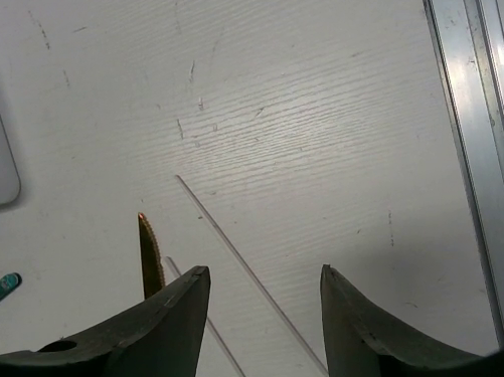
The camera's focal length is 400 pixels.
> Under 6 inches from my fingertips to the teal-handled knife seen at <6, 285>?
no
